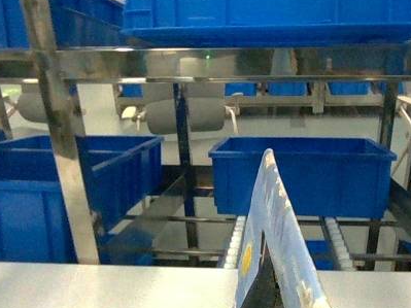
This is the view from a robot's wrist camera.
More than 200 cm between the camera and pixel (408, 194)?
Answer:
nope
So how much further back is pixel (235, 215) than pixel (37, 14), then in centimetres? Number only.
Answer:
54.7
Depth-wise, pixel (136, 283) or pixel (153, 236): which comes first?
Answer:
pixel (136, 283)
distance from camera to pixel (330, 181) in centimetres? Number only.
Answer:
102.0
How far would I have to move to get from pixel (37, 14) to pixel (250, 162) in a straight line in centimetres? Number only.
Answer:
62.0
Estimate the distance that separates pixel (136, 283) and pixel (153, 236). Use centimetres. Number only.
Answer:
39.2
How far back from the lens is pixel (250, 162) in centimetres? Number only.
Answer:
104.9
